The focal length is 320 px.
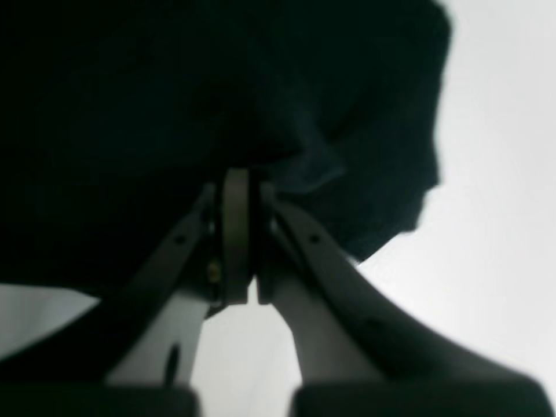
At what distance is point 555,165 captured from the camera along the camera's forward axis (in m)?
0.288

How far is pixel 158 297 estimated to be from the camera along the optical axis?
0.205 ft

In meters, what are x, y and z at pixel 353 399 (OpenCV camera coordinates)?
(0.009, 0.023, 0.039)

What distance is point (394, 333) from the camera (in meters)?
0.057

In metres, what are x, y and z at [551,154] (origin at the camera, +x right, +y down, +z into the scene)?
(0.229, -0.045, 0.287)

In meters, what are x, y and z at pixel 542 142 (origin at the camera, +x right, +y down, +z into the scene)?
(0.221, -0.056, 0.286)

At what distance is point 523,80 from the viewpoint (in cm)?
28.7

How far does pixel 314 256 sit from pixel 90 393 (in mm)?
53

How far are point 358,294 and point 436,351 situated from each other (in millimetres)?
17

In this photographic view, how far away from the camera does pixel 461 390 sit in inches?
1.54

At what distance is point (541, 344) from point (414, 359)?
0.310m

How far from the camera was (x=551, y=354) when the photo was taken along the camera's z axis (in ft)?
0.918

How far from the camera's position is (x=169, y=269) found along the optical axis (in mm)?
71

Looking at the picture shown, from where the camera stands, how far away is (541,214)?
282 mm

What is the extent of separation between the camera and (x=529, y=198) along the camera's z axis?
28.1 cm
